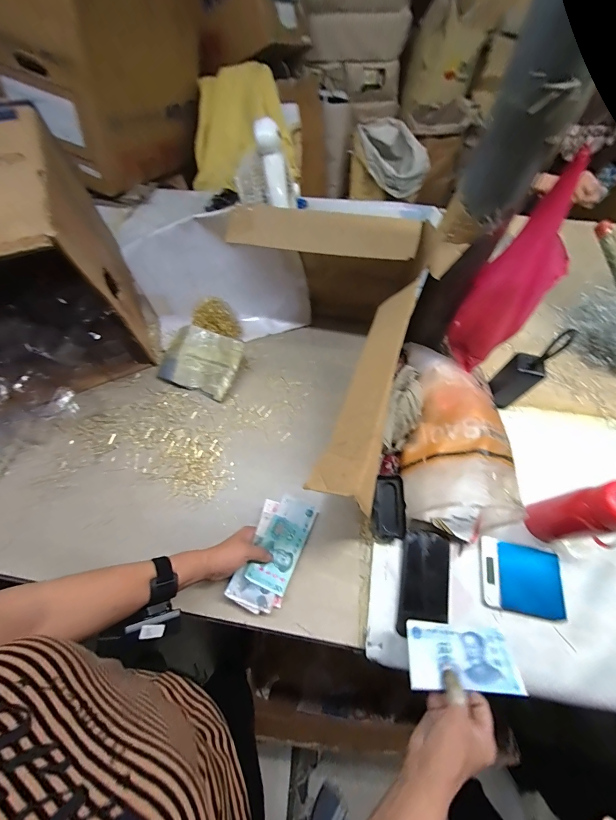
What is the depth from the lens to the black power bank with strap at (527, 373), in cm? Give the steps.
Edge pixels: (492, 397), (576, 330)
Real span across the line of sight ≈ 21.4 cm
Span in the image = √((576 − 492)² + (397 − 330)²) = 107 px
Focal length ≈ 310 px
Distance = focal length × real span ÷ span in the image = 310 × 21.4 ÷ 107 = 62.0 cm
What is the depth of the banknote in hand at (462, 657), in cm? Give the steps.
Edge pixels: (408, 668), (521, 674)
Real span across the line of sight ≈ 15.0 cm
Span in the image = √((521 − 408)² + (674 − 668)²) = 113 px
Distance = focal length × real span ÷ span in the image = 310 × 15.0 ÷ 113 = 41.2 cm
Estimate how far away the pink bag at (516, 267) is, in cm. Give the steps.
Edge pixels: (587, 164), (447, 339)
Real span across the line of sight ≈ 35.6 cm
Span in the image = √((587 − 447)² + (339 − 164)²) = 224 px
Distance = focal length × real span ÷ span in the image = 310 × 35.6 ÷ 224 = 49.3 cm
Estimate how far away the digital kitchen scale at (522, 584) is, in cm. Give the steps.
Edge pixels: (480, 579), (561, 579)
Real span across the line of sight ≈ 13.5 cm
Span in the image = 561 − 480 = 81 px
Distance = focal length × real span ÷ span in the image = 310 × 13.5 ÷ 81 = 51.7 cm
